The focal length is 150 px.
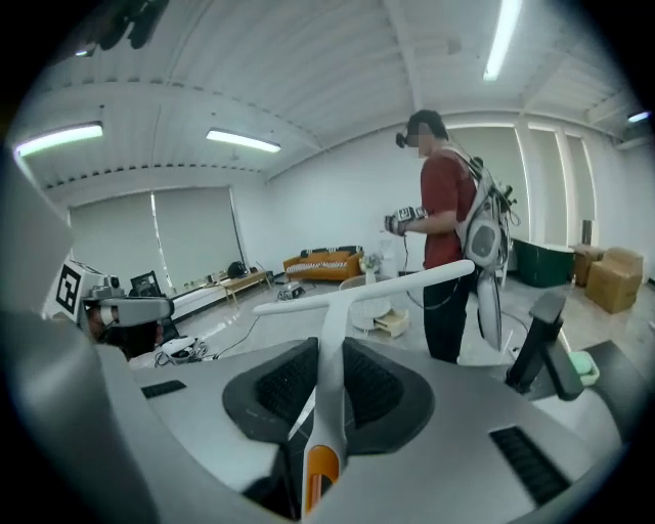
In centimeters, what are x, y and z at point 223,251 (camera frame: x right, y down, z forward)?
(-257.3, -28.3, 326.4)

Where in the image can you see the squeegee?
(330, 343)

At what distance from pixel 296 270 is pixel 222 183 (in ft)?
8.961

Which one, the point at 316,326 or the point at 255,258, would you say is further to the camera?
the point at 255,258

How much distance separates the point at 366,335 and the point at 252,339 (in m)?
1.376

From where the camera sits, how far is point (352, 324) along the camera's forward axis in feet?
5.344

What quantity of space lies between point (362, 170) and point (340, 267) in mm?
1925

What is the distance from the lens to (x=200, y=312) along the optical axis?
98.73 inches

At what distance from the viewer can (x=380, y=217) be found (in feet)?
9.081

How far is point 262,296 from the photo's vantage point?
9.946ft

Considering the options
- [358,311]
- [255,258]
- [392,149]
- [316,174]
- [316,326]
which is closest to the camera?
[358,311]

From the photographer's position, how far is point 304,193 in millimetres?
3463

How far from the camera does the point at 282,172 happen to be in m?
3.591

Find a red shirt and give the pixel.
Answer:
(442, 249)

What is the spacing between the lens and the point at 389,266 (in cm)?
261.4

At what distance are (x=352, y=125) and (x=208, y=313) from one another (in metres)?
4.528

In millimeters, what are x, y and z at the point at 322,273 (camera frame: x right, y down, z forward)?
(-151, 212, 2996)

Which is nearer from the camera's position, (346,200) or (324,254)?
(346,200)

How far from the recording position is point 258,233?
3.869 m
